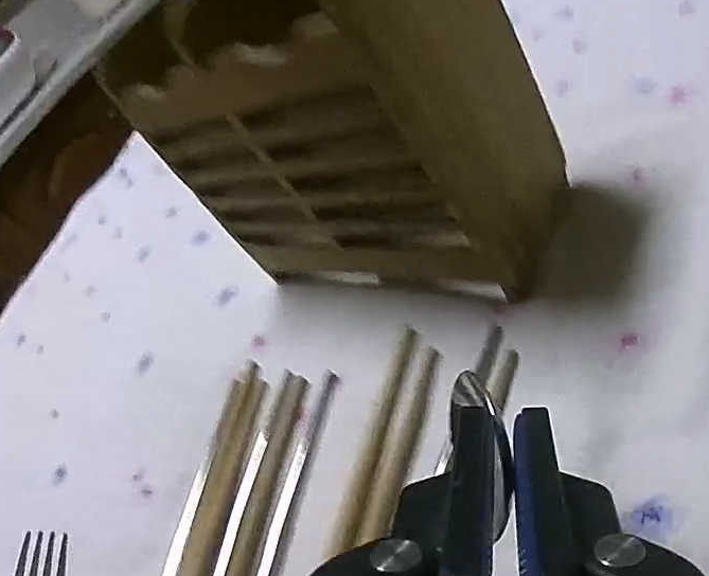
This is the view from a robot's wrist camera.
pixel x=708, y=0 range from camera: 264 millimeters
pixel x=708, y=0 / pixel x=316, y=218 distance: 220 millimeters
distance from camera to pixel x=459, y=507: 89 millimeters
est. distance pixel x=217, y=308 to pixel x=70, y=326: 155 millimeters
pixel x=316, y=218 distance from viewpoint: 237 millimeters
sensor-to-pixel x=673, y=291 distance: 179 millimeters
pixel x=70, y=326 camera range: 410 millimeters
pixel x=42, y=395 or pixel x=217, y=308 in front: pixel x=217, y=308
